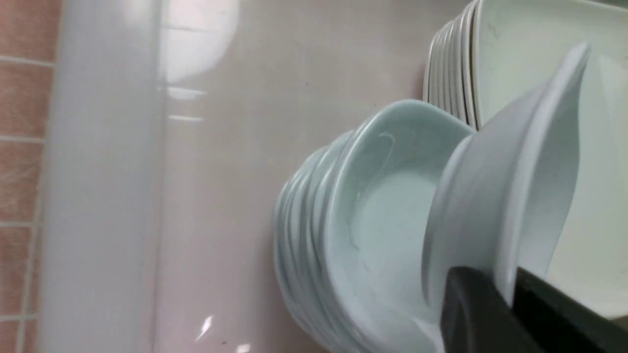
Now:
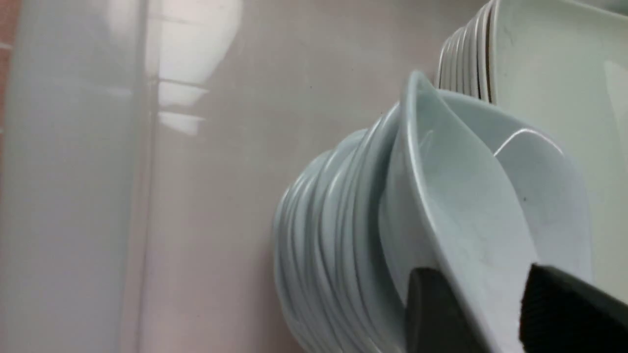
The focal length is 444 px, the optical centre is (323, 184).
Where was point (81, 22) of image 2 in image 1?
[92, 34]
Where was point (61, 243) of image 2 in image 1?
[85, 237]
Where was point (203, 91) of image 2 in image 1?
[206, 93]
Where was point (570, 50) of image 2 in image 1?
[555, 41]
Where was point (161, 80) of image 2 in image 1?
[168, 85]
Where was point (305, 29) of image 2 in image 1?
[301, 28]
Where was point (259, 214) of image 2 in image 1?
[261, 206]
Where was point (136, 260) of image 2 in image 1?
[152, 250]
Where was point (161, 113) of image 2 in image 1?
[169, 116]
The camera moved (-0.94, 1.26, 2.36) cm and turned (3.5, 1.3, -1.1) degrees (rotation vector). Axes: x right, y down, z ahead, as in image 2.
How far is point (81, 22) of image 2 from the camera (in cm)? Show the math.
In image 1: (92, 34)
Lens distortion: small
With the camera's turn undone = (92, 34) rotated by (-3.5, -1.3, 1.1) degrees = (86, 58)
Disparity in y = 58 − 22 = 36 px
Pixels from centre = 58 − 184 = -126 px
Depth = (focal length × move down − pixels from centre × move ahead) ÷ disparity = (444 × 1.26 − (-126) × 2.36) ÷ 36 = (559.44 − (-297.36)) ÷ 36 = 856.8 ÷ 36 = 23.8 cm
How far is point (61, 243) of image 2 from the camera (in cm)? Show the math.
In image 1: (85, 237)
Lens distortion: small
With the camera's turn undone = (85, 237) rotated by (-3.5, -1.3, 1.1) degrees = (68, 261)
Disparity in y = 261 − 243 = 18 px
Pixels from centre = 261 − 184 = 77 px
Depth = (focal length × move down − pixels from centre × move ahead) ÷ disparity = (444 × 1.26 − 77 × 2.36) ÷ 18 = (559.44 − 181.72) ÷ 18 = 377.72 ÷ 18 = 21.0 cm
